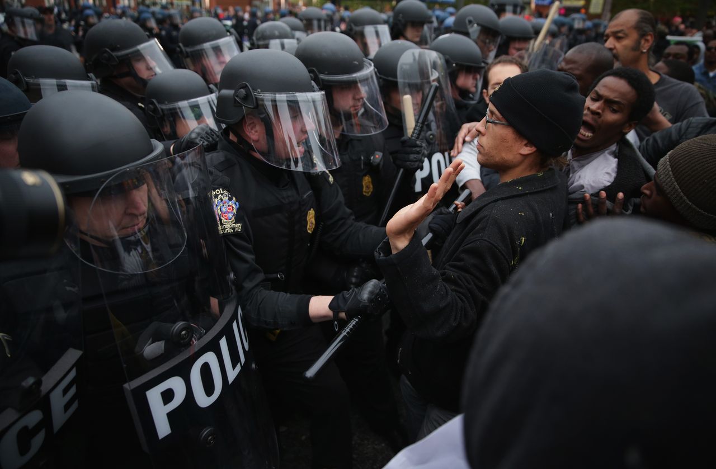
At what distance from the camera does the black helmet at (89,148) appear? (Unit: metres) ~1.20 m.
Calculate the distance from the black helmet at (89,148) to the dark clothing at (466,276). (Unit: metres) ~0.86 m.
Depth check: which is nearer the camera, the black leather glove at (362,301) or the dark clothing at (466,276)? The dark clothing.
